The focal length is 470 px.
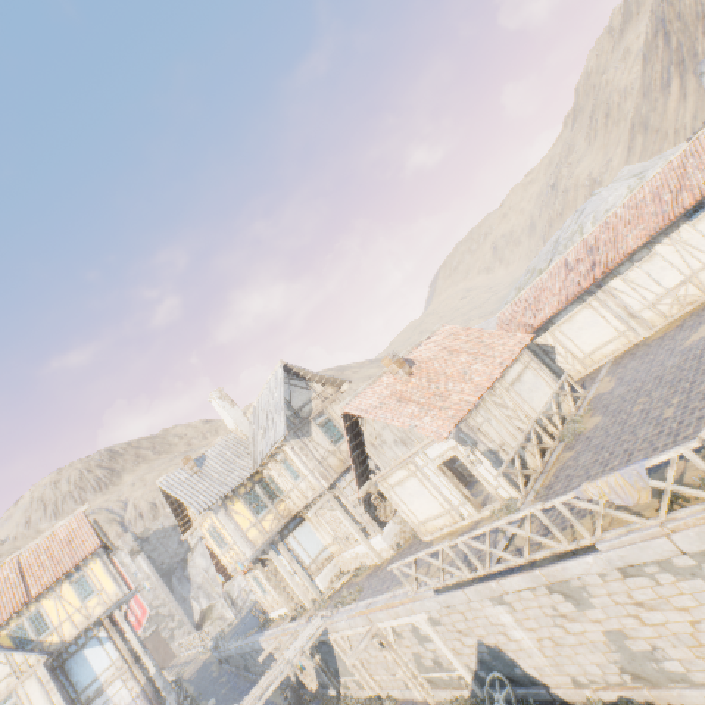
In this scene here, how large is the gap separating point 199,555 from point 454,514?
54529 millimetres

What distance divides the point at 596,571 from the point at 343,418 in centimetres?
959

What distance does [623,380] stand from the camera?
702 inches

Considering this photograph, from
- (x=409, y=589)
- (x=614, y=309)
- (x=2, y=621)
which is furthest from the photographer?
(x=2, y=621)

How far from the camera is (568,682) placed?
41.5ft

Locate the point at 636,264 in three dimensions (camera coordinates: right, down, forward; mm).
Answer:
(10906, -3513, 18944)

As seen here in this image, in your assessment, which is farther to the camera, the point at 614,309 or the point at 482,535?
the point at 614,309

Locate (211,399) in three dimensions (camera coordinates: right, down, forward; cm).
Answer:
(-868, 278, 2836)

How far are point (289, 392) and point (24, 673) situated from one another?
1951 centimetres

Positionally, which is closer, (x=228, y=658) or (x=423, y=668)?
(x=423, y=668)

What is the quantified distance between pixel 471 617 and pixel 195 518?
17.3 metres

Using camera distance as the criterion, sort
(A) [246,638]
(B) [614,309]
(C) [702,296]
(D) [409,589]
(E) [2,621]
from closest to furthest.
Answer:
(D) [409,589] < (C) [702,296] < (B) [614,309] < (E) [2,621] < (A) [246,638]

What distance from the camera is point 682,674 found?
34.1 feet

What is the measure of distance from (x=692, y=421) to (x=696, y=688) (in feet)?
17.1

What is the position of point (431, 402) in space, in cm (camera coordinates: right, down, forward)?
(272, 169, 1713)

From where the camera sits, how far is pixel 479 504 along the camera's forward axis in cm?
1741

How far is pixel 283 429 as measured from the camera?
21747 mm

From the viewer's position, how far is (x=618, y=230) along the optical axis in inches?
780

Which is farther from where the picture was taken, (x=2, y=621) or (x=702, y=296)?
(x=2, y=621)

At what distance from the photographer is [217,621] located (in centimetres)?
5894

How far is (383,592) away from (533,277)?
26.1 metres

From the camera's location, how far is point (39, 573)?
2667cm

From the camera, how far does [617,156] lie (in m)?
78.3
